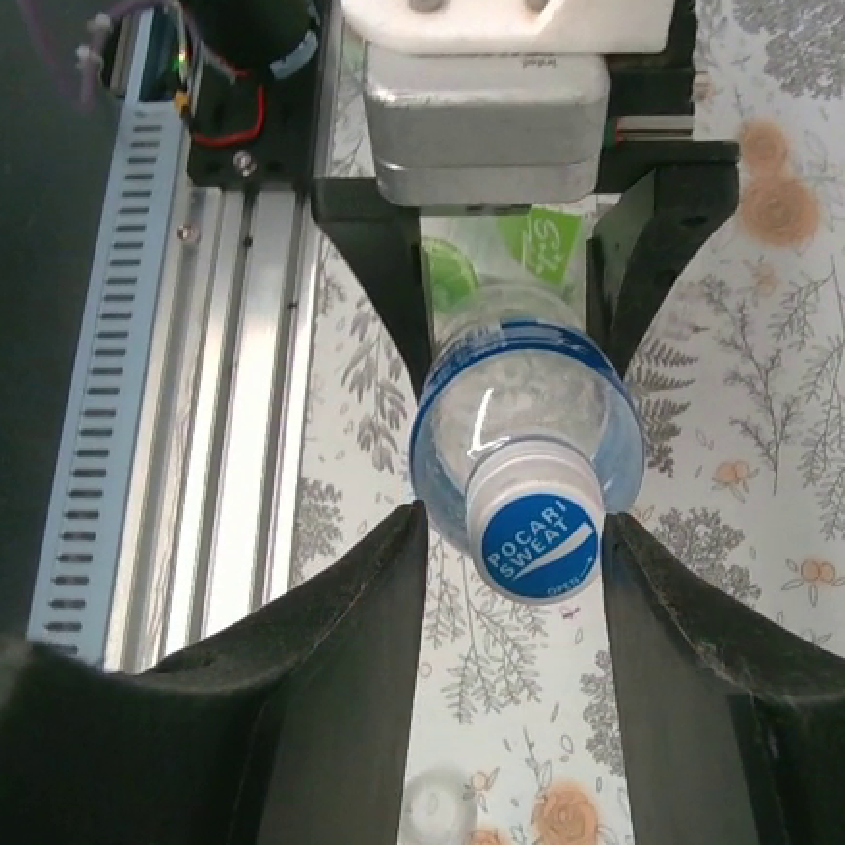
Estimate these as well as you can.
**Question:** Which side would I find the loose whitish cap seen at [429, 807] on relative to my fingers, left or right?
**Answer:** left

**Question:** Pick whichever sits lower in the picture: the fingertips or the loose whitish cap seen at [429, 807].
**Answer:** The loose whitish cap seen at [429, 807].

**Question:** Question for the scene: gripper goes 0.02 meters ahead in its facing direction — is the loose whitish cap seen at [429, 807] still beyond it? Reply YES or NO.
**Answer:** NO.

